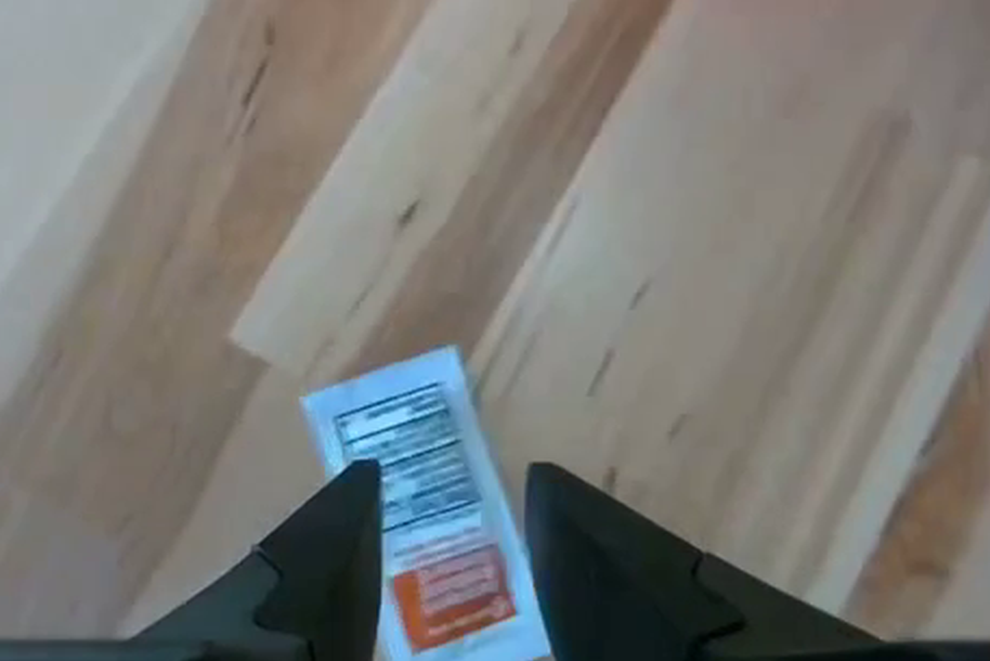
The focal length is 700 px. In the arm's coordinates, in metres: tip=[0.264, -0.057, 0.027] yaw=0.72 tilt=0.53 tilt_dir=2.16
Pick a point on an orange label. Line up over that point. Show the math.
Orange label: pixel (453, 599)
Going straight down, the gripper lands at: (444, 499)
Error right in the image ≈ 0.002 m
Error up in the image ≈ -0.019 m
Image right, in the arm's axes = (cos(yaw), sin(yaw)) = (cos(0.72), sin(0.72)) = (0.752, 0.659)
Image up, in the arm's axes = (-sin(yaw), cos(yaw)) = (-0.659, 0.752)
Move = error right × image right + error up × image up = 0.002 × (0.752, 0.659) + (-0.019) × (-0.659, 0.752) = (0.014, -0.013) m
New position = tip + move = (0.264, -0.057) + (0.014, -0.013) = (0.278, -0.070) m
Distance to move = √(0.014² + (-0.013)²) = 0.019 m
Lined up before moving (within 0.02 m)? 0.019 < 0.02, so yes
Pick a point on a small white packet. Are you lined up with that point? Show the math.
Small white packet: pixel (391, 417)
Going straight down, the gripper lands at: (444, 499)
Error right in the image ≈ -0.010 m
Error up in the image ≈ 0.016 m
Image right, in the arm's axes = (cos(yaw), sin(yaw)) = (cos(0.72), sin(0.72)) = (0.752, 0.659)
Image up, in the arm's axes = (-sin(yaw), cos(yaw)) = (-0.659, 0.752)
Move = error right × image right + error up × image up = -0.010 × (0.752, 0.659) + 0.016 × (-0.659, 0.752) = (-0.018, 0.005) m
New position = tip + move = (0.264, -0.057) + (-0.018, 0.005) = (0.246, -0.052) m
Distance to move = √((-0.018)² + 0.005²) = 0.019 m
Lined up (within 0.02 m)? 0.019 < 0.02, so yes
